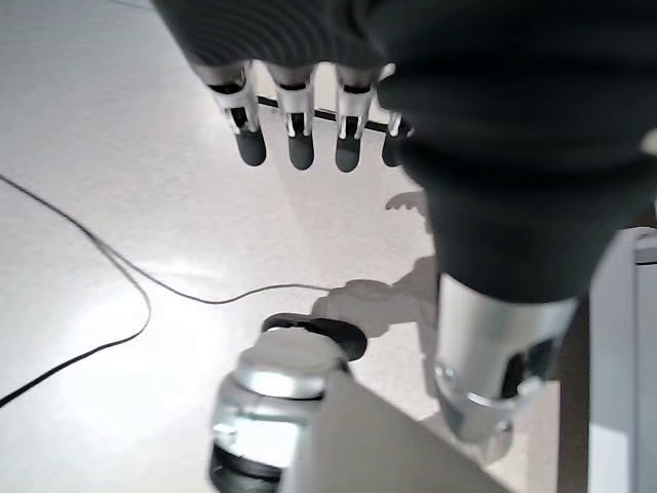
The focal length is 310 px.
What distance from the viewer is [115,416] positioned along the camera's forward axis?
1.787 ft

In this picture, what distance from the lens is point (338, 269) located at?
0.642 metres

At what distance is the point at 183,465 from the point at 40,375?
0.944 ft

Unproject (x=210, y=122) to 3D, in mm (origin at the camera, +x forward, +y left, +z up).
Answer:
(669, 236, 312)

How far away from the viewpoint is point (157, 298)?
591 millimetres

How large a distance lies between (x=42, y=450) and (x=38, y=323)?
209 millimetres

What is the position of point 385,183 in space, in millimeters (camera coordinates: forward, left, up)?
(688, -133, 192)

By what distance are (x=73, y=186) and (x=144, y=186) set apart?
12.9 centimetres

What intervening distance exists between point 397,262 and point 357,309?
5.17 inches

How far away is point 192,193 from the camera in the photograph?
2.083 feet

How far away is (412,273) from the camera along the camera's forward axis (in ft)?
2.156

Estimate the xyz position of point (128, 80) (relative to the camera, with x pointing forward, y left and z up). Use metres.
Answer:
(0.673, 0.408, 0.400)

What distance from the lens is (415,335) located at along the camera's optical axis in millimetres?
635

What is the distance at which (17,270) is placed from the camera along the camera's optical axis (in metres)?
0.579

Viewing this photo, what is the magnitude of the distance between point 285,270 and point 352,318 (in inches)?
6.44

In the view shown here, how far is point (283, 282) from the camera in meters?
0.619

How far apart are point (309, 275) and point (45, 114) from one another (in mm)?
619

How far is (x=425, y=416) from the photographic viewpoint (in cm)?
60.8
